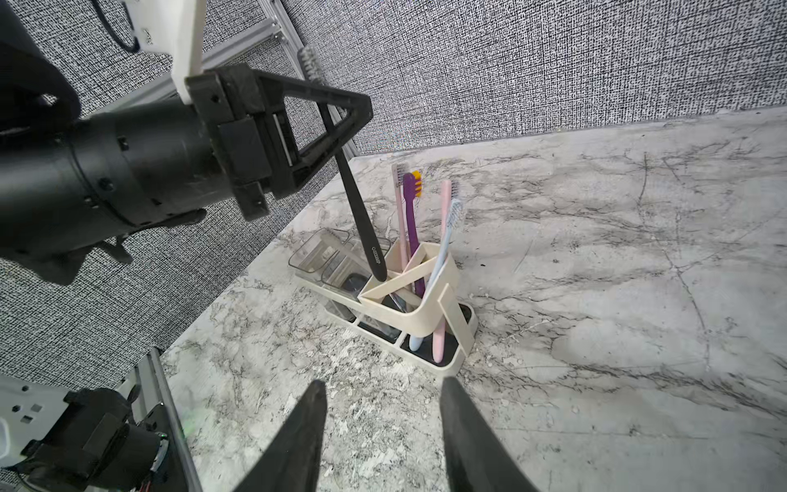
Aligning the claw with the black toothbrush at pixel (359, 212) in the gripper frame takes 21 millimeters left and 8 millimeters up.
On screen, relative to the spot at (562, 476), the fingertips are higher.
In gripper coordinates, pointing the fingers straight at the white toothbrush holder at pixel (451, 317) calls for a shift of 64 millimeters right and 94 millimeters down.
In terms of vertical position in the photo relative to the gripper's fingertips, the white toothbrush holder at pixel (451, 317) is further up.
